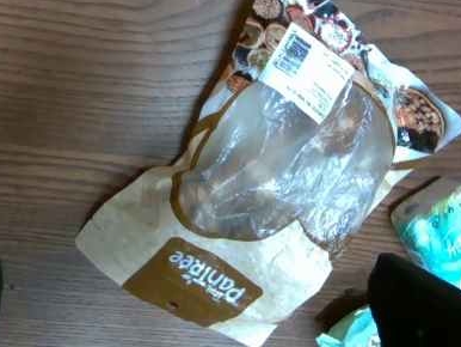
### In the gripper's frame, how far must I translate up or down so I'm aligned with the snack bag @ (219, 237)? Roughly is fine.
80 millimetres down.

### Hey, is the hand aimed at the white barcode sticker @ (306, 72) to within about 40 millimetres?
Nope.

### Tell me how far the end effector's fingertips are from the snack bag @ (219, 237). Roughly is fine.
133 millimetres.

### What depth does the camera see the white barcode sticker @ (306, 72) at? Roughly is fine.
221 millimetres.

